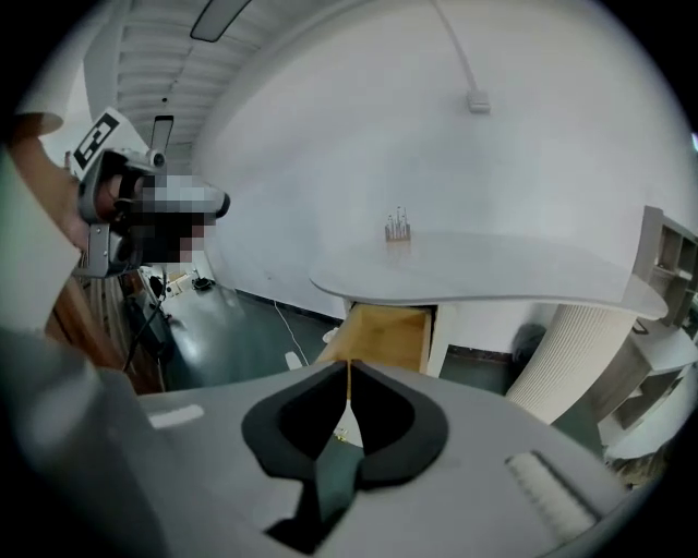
Q: Between the spot at 394,216 and the spot at 346,257, what's closest to the camera? Reply in plain English.
A: The spot at 346,257 is nearer the lens.
Q: Determine whether the spot at 452,376 or the spot at 208,302 is closer to the camera. Reply in plain English.
A: the spot at 452,376
Q: Depth to the spot at 401,218, please. Reply in plain English.
A: 644 millimeters or so.
Q: How far are the spot at 346,257 and the spot at 206,244 from each other? Reply in plain English.
A: Roughly 3130 millimeters.
Q: What is the distance between the camera and the spot at 206,244? Reply in plain English.
A: That's 2342 millimeters.
Q: distance from camera to the spot at 338,203? Reply in plain English.
A: 896 millimeters, roughly.
